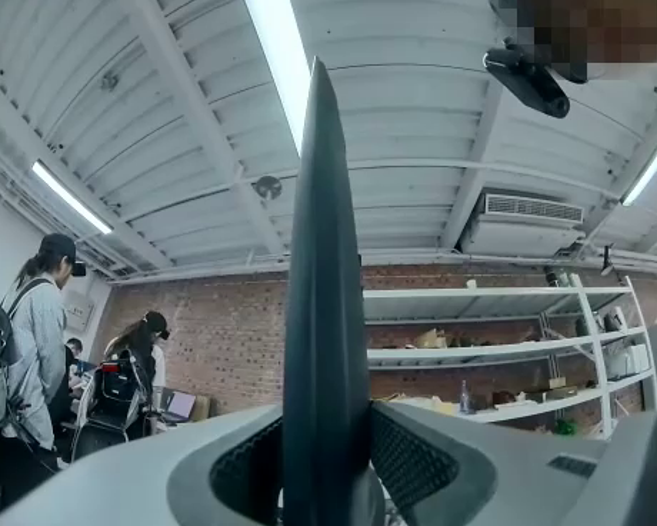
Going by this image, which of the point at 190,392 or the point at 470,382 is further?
the point at 190,392

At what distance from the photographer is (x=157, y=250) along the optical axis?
2.86 metres

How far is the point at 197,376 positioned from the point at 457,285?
3030 mm

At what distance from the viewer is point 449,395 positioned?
1.52 m

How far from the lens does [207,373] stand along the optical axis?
6.493 feet

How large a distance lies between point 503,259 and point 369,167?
173.3cm

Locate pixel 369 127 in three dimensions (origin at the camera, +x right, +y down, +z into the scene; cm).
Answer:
(30.3, -103.2, 154.4)

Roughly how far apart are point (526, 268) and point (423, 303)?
1702 mm

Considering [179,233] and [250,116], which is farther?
[179,233]

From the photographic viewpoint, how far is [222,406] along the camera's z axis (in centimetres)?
175.7

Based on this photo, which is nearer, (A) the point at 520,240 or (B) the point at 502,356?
(B) the point at 502,356

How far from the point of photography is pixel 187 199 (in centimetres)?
215.1

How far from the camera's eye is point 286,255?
8.334ft

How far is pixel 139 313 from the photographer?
2.64m

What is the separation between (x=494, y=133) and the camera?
4.097 feet

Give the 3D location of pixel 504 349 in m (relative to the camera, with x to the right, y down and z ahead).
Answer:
(1.168, 0.521, 1.110)

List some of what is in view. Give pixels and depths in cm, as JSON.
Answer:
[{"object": "screen", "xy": [179, 405], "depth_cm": 150.7}]

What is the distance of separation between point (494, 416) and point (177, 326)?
3346 mm
